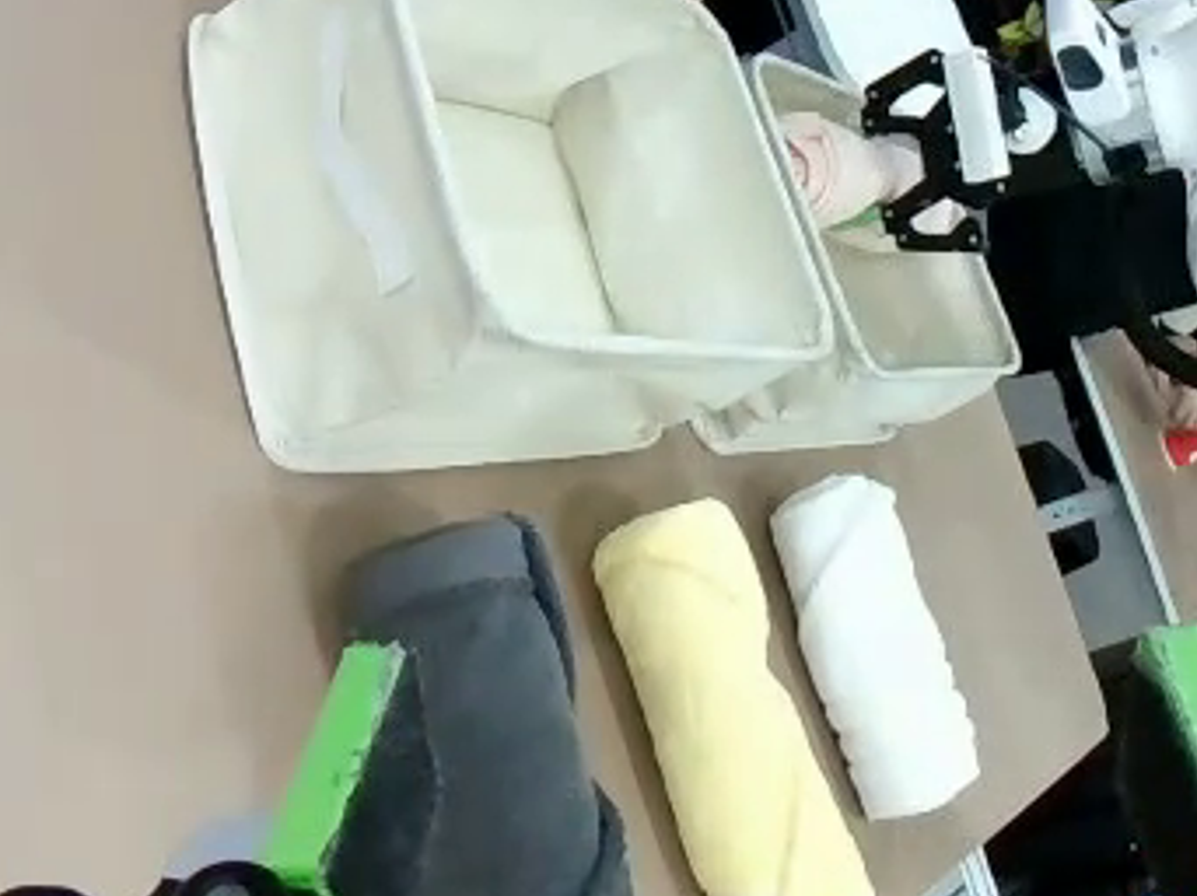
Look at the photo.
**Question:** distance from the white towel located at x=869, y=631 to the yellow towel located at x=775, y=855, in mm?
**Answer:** Somewhere around 195 mm.

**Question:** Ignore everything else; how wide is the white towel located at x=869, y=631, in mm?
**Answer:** roughly 84 mm

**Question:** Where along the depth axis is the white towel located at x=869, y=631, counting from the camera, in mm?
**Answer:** The white towel located at x=869, y=631 sits about 736 mm away.

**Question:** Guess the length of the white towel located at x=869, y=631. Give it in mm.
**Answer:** Around 213 mm long.

